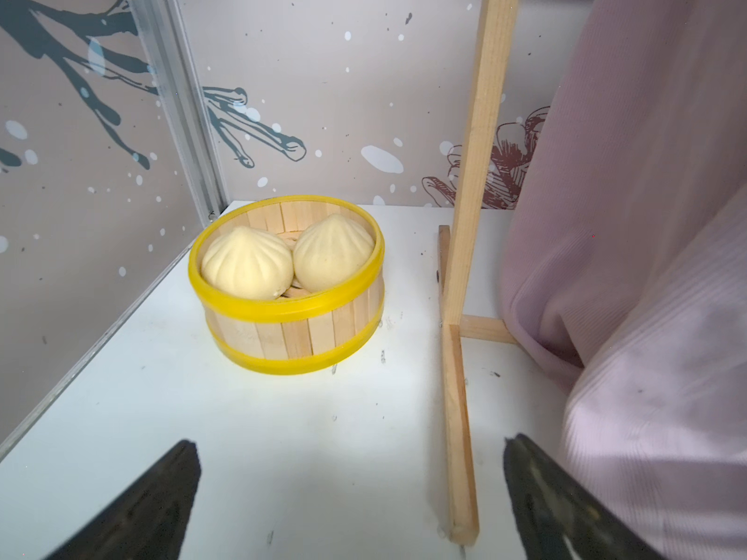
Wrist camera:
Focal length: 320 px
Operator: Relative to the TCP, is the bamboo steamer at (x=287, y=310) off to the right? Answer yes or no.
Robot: no
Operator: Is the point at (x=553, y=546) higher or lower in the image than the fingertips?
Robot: In the image, the point at (x=553, y=546) appears lower than the fingertips.
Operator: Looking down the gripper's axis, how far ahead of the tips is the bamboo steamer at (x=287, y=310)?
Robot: The bamboo steamer at (x=287, y=310) is 114 millimetres ahead.
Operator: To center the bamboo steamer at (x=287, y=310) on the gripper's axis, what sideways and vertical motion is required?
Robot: Move 39 millimetres to the left and 27 millimetres down.
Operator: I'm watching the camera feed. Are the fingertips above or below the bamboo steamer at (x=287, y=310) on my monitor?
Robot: The fingertips appear below the bamboo steamer at (x=287, y=310) in the image.
